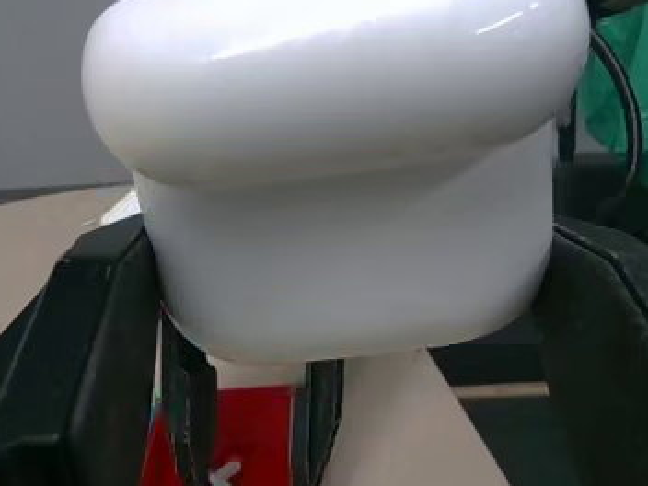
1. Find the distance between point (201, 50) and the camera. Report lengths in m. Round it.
0.07 m
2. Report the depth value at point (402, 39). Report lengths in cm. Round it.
7 cm
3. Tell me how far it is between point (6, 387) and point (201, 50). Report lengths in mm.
36 mm
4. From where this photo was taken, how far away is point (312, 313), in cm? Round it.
9 cm
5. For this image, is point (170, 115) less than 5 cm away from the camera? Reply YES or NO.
NO
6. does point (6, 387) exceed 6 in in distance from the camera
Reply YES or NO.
NO
